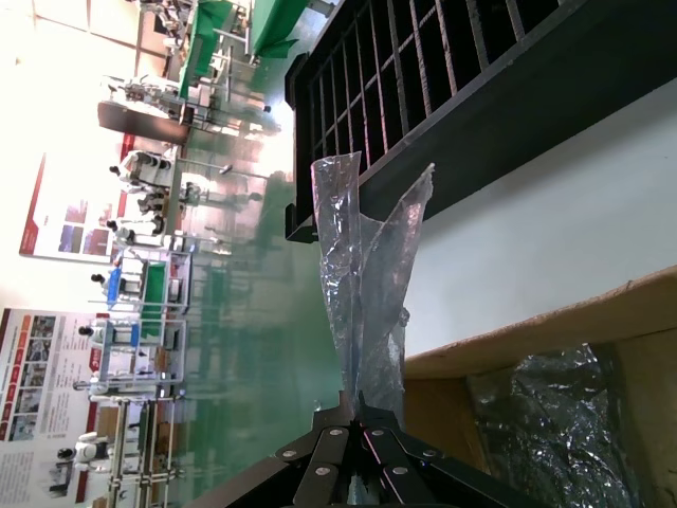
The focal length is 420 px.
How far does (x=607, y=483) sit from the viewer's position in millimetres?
322

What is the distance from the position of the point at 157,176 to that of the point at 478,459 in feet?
16.136

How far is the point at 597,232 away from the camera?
0.391 meters

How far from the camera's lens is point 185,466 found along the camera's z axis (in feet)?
16.956

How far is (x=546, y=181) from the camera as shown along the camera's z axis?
0.443 metres

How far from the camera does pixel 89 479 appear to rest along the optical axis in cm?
570.3

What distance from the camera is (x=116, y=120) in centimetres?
589.8

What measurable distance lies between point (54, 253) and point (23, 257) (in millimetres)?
375

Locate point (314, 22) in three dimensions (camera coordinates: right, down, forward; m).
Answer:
(-0.097, -1.063, 1.913)

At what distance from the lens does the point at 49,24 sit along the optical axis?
19.079 ft

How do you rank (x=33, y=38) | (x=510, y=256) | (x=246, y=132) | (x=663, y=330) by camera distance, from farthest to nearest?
1. (x=33, y=38)
2. (x=246, y=132)
3. (x=510, y=256)
4. (x=663, y=330)

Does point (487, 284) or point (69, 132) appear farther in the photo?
point (69, 132)

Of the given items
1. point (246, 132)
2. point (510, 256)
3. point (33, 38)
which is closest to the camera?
point (510, 256)

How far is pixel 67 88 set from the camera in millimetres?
5974

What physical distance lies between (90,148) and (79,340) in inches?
110.51

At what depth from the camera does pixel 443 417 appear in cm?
45.7

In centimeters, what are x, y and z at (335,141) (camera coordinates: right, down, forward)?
(0.0, -15.7, 59.1)

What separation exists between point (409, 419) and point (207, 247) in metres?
5.405

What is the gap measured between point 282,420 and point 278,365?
387mm

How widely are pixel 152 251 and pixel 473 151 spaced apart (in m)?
6.077

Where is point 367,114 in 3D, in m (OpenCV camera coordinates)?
(0.040, -0.174, 0.525)

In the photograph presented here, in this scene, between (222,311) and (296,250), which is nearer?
(296,250)

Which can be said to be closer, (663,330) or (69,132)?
(663,330)
